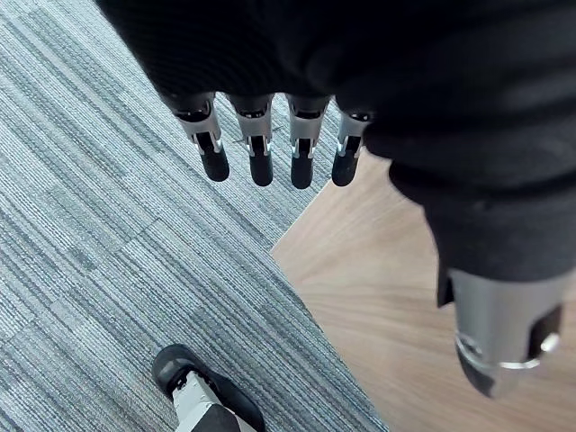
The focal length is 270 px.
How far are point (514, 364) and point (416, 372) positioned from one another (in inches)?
5.50

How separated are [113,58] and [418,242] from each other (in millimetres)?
640

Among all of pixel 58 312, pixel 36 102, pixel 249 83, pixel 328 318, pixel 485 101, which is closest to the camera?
pixel 485 101

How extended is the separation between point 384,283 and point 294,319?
0.321m

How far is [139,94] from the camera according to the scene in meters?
0.507

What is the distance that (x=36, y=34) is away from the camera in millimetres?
491

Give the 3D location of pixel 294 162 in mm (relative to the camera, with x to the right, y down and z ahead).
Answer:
(-1, -36, 159)

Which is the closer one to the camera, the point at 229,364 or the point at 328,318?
the point at 328,318

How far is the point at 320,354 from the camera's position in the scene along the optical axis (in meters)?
0.462

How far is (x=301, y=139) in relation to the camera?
0.143 meters

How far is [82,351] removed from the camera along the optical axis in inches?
15.29

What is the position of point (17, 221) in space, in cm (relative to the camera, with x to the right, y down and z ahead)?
(-42.1, -0.3, 40.9)

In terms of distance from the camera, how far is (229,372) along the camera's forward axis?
0.420 meters

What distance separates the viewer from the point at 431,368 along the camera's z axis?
0.621 ft

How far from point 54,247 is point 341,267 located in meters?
0.448

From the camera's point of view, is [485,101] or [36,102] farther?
[36,102]

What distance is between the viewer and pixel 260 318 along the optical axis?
17.82 inches

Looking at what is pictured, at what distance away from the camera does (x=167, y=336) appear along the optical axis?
0.415 m

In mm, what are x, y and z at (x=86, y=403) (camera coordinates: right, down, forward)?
(-290, 248, 375)

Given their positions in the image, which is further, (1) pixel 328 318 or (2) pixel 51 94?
(2) pixel 51 94

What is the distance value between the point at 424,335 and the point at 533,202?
152 mm

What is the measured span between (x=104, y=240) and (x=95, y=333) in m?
0.137

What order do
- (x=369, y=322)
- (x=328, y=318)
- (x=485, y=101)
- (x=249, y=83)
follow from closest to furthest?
1. (x=485, y=101)
2. (x=249, y=83)
3. (x=369, y=322)
4. (x=328, y=318)
